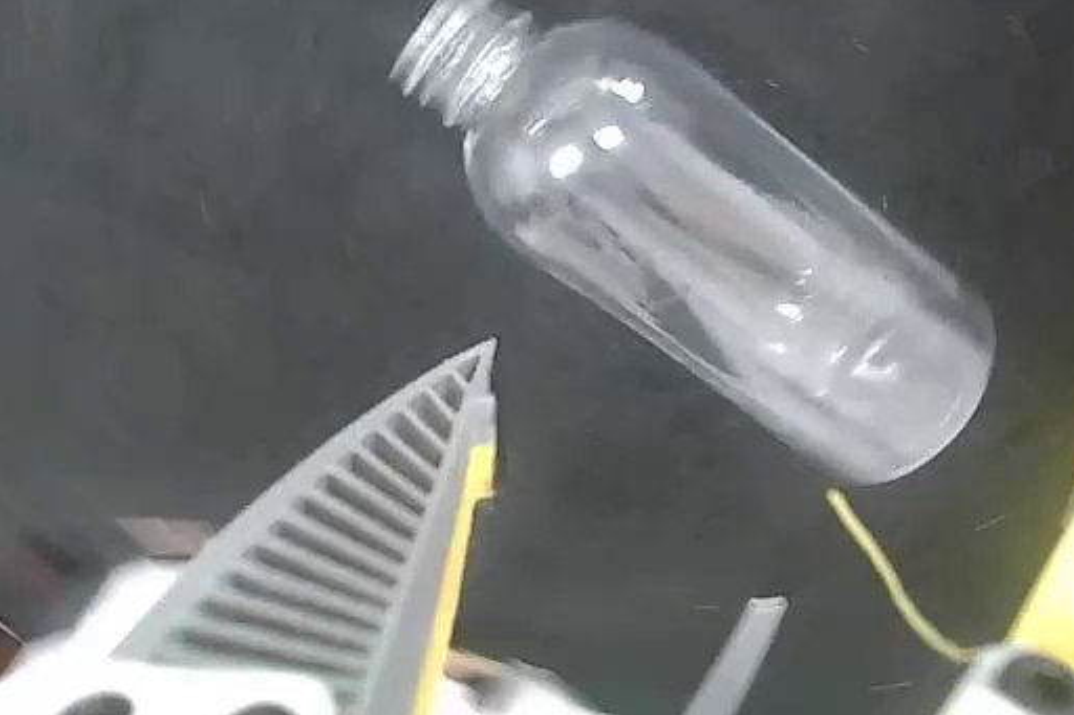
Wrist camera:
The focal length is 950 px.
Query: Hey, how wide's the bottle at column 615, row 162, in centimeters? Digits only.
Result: 4.9
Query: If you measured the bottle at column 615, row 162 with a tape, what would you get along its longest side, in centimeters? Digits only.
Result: 13.8
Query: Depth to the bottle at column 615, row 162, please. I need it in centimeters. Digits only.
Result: 18.0
